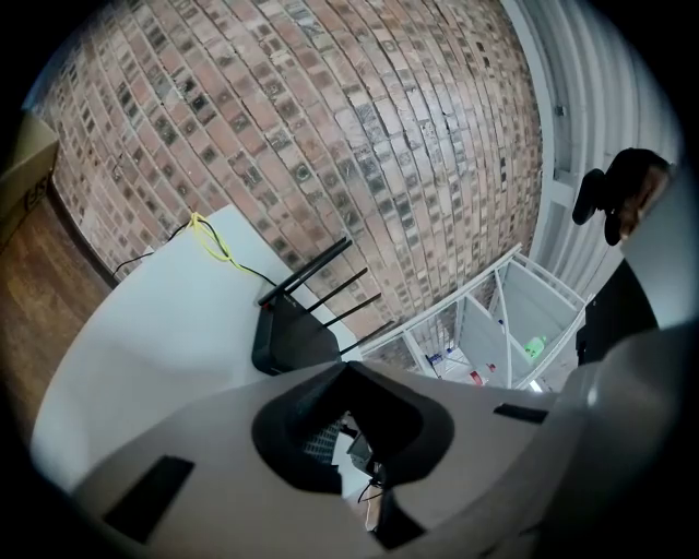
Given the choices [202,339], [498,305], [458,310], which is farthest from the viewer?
[498,305]

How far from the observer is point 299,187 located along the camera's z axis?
1.448 feet

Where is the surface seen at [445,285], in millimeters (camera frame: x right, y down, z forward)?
(566, 49, 893)

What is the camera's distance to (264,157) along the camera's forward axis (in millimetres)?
368

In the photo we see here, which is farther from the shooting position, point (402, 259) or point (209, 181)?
point (402, 259)

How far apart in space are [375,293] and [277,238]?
0.485 meters

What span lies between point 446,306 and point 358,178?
850mm

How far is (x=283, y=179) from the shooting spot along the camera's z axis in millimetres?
416

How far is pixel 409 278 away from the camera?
77.5 cm

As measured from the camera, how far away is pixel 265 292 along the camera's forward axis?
14.41 inches

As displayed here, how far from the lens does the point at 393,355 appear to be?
123.4cm

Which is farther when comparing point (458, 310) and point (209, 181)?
point (458, 310)

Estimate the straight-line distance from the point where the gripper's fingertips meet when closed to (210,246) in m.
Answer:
0.332

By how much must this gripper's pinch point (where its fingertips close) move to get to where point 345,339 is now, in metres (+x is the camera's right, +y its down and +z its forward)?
(-0.024, 0.230, 0.617)

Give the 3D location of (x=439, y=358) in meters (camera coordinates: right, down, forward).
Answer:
(0.660, 0.596, 1.045)

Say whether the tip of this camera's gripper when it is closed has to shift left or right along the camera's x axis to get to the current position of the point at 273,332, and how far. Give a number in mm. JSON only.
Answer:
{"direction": "left", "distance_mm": 133}

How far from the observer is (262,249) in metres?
0.463

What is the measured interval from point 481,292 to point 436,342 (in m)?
0.595

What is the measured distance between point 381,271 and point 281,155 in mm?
558

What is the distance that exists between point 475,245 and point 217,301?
1.094 metres

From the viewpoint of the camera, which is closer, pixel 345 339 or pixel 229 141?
pixel 229 141

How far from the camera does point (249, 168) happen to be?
37.1cm

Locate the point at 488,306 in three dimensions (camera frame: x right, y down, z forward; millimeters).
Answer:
(1364, 285, 1318)

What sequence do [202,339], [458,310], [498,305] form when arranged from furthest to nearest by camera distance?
[498,305] > [458,310] > [202,339]

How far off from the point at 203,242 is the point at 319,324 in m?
0.331

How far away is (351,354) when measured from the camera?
2.239 feet

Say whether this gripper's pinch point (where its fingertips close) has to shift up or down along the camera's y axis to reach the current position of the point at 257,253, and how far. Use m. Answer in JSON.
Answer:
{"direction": "up", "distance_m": 0.118}
